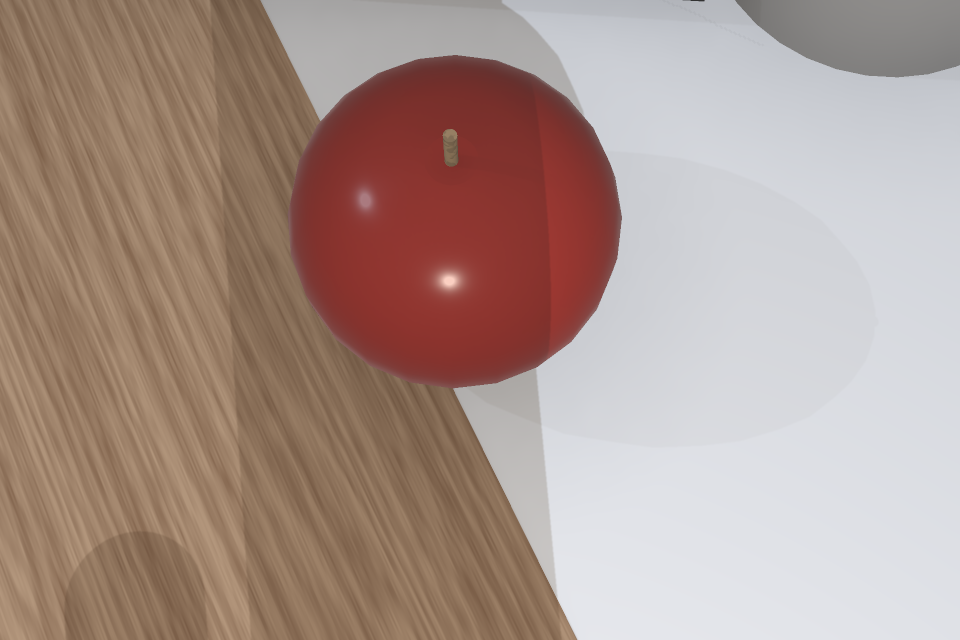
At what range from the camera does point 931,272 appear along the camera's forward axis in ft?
0.853

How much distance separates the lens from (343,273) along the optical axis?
8.06 inches

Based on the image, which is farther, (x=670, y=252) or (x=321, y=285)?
(x=670, y=252)

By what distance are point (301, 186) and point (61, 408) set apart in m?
0.085

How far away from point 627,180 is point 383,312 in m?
0.088

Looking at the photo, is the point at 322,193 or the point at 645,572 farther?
the point at 645,572

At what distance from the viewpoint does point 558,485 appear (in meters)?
0.246

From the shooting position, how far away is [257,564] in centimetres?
24.1

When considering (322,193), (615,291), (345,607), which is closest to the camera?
(322,193)

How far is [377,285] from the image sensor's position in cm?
20.2

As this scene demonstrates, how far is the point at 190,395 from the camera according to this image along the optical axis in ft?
0.825

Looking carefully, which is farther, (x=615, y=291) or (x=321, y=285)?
(x=615, y=291)

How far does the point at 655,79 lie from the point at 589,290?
0.084m

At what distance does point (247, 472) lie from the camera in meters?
0.247

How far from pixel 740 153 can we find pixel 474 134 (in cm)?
9.3

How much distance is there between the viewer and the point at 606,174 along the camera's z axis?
216 mm

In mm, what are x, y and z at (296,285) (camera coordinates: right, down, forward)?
(-43, -8, 259)

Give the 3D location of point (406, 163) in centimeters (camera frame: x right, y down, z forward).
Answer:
(-1.3, -2.8, 20.0)

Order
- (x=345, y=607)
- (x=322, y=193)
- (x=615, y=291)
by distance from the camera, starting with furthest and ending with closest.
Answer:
1. (x=615, y=291)
2. (x=345, y=607)
3. (x=322, y=193)

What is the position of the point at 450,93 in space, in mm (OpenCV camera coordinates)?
(-5, -42, 205)

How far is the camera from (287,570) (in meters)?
0.241
